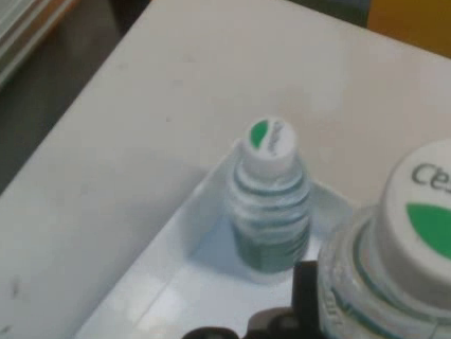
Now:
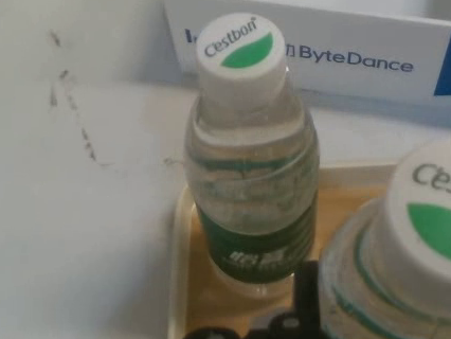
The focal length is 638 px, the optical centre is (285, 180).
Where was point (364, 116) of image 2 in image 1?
out of view
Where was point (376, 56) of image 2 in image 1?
out of view
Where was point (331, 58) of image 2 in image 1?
out of view
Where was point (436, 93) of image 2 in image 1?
out of view
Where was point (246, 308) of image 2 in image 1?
out of view
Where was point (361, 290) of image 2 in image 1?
moved
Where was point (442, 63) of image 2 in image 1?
out of view
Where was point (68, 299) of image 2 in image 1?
out of view
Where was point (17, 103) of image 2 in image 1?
out of view
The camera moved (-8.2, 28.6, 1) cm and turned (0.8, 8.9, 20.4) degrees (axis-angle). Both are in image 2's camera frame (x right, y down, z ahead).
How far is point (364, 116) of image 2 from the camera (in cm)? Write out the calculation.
Match in image 1: out of view, so can't triangulate
Estimated depth ≈ 43.9 cm
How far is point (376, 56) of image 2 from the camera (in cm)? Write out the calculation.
Match in image 1: out of view, so can't triangulate
Estimated depth ≈ 40.8 cm
